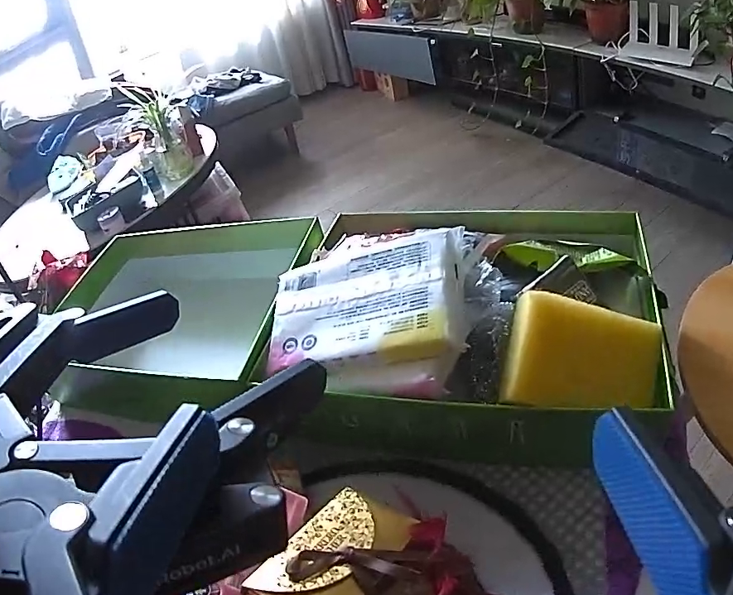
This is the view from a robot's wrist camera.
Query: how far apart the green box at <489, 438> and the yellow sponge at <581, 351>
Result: My estimate is 3.1 inches.
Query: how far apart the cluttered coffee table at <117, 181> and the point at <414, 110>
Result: My estimate is 59.9 inches.
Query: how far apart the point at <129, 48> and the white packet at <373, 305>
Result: My estimate is 99.8 inches.
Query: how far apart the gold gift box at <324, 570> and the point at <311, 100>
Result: My estimate is 107.0 inches.
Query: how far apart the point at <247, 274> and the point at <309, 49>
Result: My estimate is 93.6 inches.
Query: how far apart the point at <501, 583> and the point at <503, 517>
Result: My estimate is 1.8 inches.
